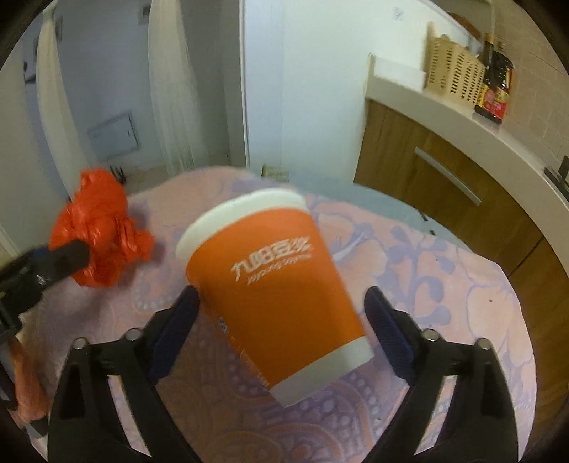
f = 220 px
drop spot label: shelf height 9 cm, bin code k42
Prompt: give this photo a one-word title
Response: tipped

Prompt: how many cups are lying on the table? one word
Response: one

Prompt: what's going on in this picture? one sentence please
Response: an orange cup with white edges lies on its side on a table between dark gripper fingers, with a crinkly orange object off to the left.

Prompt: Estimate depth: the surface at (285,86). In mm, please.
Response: 304 mm

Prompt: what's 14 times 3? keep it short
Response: it's 42

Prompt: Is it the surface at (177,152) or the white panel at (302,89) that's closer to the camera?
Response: the white panel at (302,89)

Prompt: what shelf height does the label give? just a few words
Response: 9 cm

